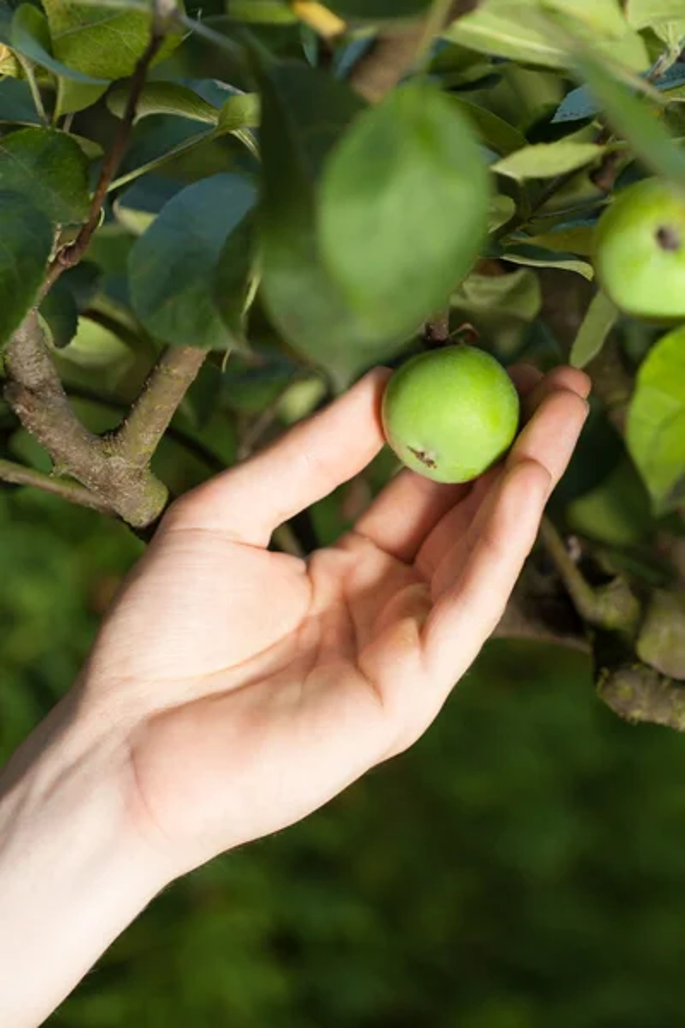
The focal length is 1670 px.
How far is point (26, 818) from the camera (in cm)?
67.7
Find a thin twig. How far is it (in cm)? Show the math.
Pixel: (108, 161)
Endpoints: (43, 295), (160, 21)
Apparent span = √((160 - 43)² + (295 - 21)²) = 298 px
Actual span ≈ 8.7 cm
Distance = focal length × actual span / apparent span = 1670 × 8.7 / 298 = 48.8 cm
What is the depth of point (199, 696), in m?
0.678
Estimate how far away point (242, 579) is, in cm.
69.2
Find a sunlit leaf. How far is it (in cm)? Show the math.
Pixel: (403, 209)
Endpoints: (384, 334), (422, 86)
Apparent span = √((422 - 384)² + (334 - 86)²) = 251 px
Actual span ≈ 5.6 cm
Distance = focal length × actual span / apparent span = 1670 × 5.6 / 251 = 37.3 cm
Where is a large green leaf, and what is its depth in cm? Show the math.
Pixel: (297, 227)
Endpoints: (290, 62), (338, 381)
Apparent span = √((338 - 290)² + (381 - 62)²) = 323 px
Actual span ≈ 7.5 cm
Distance = focal length × actual span / apparent span = 1670 × 7.5 / 323 = 38.8 cm
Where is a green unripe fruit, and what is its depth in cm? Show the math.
Pixel: (451, 413)
Endpoints: (394, 449), (507, 376)
Apparent span = √((507 - 394)² + (449 - 376)²) = 135 px
Actual span ≈ 4.8 cm
Distance = focal length × actual span / apparent span = 1670 × 4.8 / 135 = 59.4 cm
